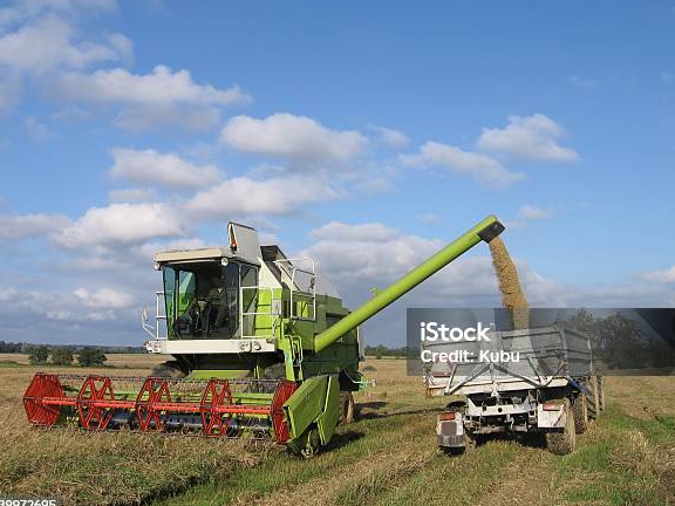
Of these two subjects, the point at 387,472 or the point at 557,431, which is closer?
the point at 387,472

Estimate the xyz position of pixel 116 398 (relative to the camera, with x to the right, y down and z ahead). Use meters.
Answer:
(-3.57, 2.36, 11.04)

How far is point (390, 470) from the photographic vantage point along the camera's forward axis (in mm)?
8326

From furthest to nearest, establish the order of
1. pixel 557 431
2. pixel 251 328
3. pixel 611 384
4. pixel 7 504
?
pixel 611 384
pixel 251 328
pixel 557 431
pixel 7 504

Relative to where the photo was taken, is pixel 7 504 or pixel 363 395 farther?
pixel 363 395

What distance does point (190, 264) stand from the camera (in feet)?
40.8

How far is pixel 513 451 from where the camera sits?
33.1ft

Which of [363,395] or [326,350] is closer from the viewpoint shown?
[326,350]

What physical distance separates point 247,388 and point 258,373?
1.48m

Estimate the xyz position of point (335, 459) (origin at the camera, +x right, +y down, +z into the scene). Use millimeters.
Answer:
(-24, 2800, 9229)

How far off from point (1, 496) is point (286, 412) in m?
3.50

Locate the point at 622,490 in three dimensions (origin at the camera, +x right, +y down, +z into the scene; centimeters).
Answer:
(297, 247, 708)

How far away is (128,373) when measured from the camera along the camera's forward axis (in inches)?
1268

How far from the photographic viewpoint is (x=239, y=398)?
32.5 ft

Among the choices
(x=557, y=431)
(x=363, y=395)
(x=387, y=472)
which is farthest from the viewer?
(x=363, y=395)

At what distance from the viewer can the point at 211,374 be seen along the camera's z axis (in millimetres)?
12095

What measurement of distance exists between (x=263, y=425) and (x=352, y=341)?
6.79m

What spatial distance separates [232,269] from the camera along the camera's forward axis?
40.1 ft

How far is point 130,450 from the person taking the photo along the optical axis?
27.8ft

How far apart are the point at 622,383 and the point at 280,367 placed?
19.9 metres

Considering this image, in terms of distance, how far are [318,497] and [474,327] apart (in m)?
8.40

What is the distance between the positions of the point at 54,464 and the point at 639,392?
1942 cm

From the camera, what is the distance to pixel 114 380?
10.8 m
